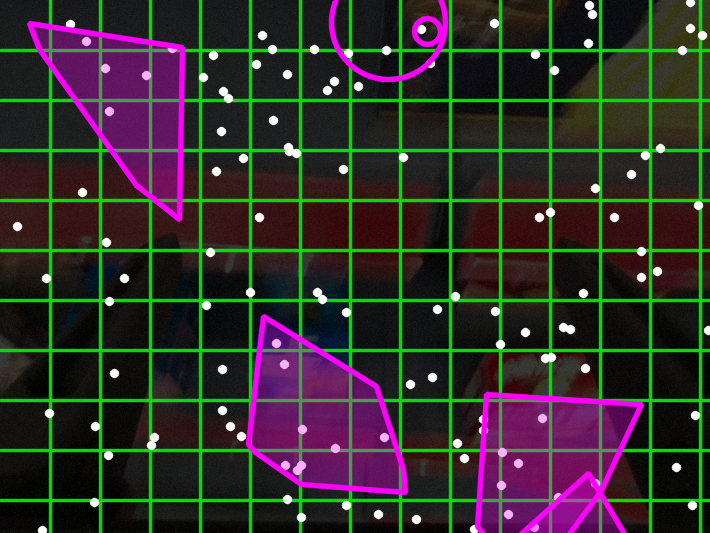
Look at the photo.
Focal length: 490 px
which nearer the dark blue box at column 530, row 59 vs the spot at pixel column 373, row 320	the dark blue box at column 530, row 59
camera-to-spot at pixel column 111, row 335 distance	0.085 m
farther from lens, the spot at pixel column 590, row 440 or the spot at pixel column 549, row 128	the spot at pixel column 590, row 440
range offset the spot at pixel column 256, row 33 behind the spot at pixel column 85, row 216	0.043 m
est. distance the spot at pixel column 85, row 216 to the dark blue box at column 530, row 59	0.216 m
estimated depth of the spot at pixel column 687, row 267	0.235 m
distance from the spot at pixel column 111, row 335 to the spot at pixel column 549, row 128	0.215 m
